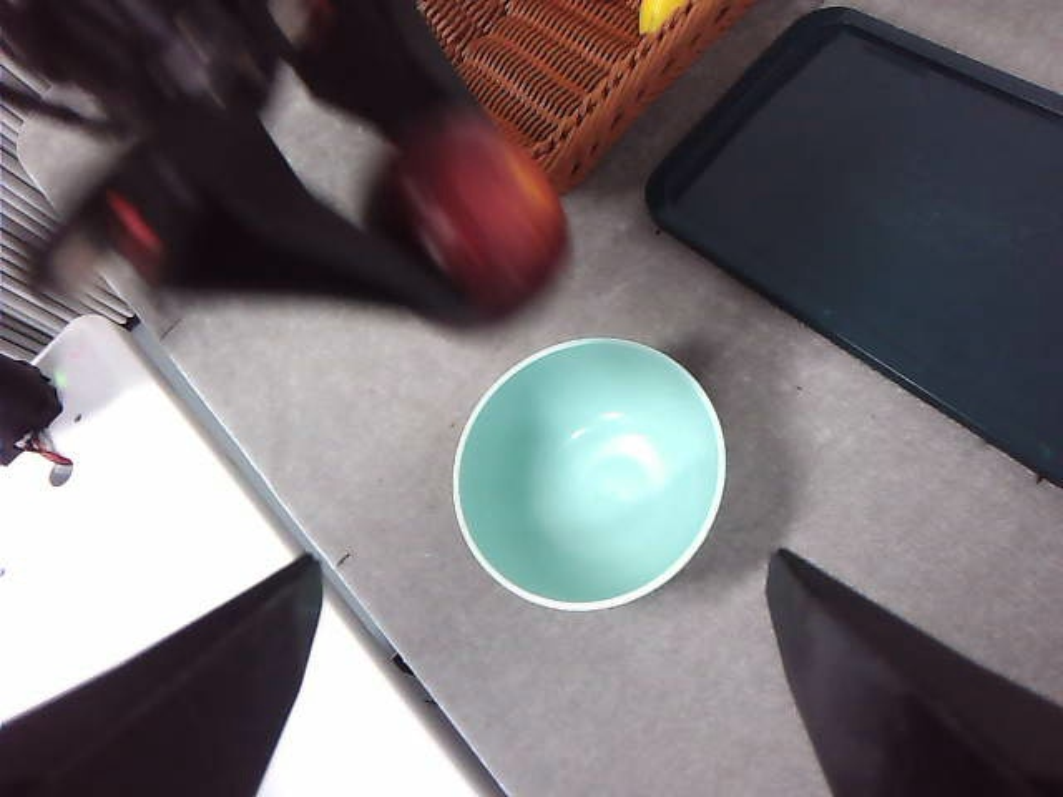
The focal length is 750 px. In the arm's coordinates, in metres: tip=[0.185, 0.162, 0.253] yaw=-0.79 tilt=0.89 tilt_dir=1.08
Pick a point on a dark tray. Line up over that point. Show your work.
Dark tray: at (872, 178)
Spot straight below the gripper: (729, 697)
Gap right in the picture: about 0.098 m
Gap up in the picture: about 0.242 m
Picture right, in the arm's axes = (cos(yaw), sin(yaw)) = (cos(-0.79), sin(-0.79)) = (0.704, -0.710)
Picture up, in the arm's axes = (-sin(yaw), cos(yaw)) = (0.710, 0.704)
Move = gap right * picture right + gap up * picture up = 0.098 * (0.704, -0.710) + 0.242 * (0.710, 0.704) = (0.241, 0.101) m
Target = tip + move = (0.185, 0.162) + (0.241, 0.101) = (0.426, 0.263) m
Length of the move = sqrt(0.241^2 + 0.101^2) = 0.261 m
Lined up to begin with (within 0.02 m)? 0.261 >= 0.02, so no
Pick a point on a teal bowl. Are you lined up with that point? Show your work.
Teal bowl: at (588, 464)
Spot straight below the gripper: (729, 697)
Gap right in the picture: about -0.057 m
Gap up in the picture: about 0.109 m
Picture right, in the arm's axes = (cos(yaw), sin(yaw)) = (cos(-0.79), sin(-0.79)) = (0.704, -0.710)
Picture up, in the arm's axes = (-sin(yaw), cos(yaw)) = (0.710, 0.704)
Move = gap right * picture right + gap up * picture up = -0.057 * (0.704, -0.710) + 0.109 * (0.710, 0.704) = (0.037, 0.117) m
Target = tip + move = (0.185, 0.162) + (0.037, 0.117) = (0.222, 0.279) m
Length of the move = sqrt(0.037^2 + 0.117^2) = 0.123 m
Lined up (within 0.02 m)? 0.123 >= 0.02, so no
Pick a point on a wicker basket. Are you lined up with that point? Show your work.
Wicker basket: at (562, 70)
Spot straight below the gripper: (729, 697)
Gap right in the picture: about -0.061 m
Gap up in the picture: about 0.363 m
Picture right, in the arm's axes = (cos(yaw), sin(yaw)) = (cos(-0.79), sin(-0.79)) = (0.704, -0.710)
Picture up, in the arm's axes = (-sin(yaw), cos(yaw)) = (0.710, 0.704)
Move = gap right * picture right + gap up * picture up = -0.061 * (0.704, -0.710) + 0.363 * (0.710, 0.704) = (0.215, 0.299) m
Target = tip + move = (0.185, 0.162) + (0.215, 0.299) = (0.400, 0.461) m
Length of the move = sqrt(0.215^2 + 0.299^2) = 0.368 m
Lined up (within 0.02 m)? 0.368 >= 0.02, so no
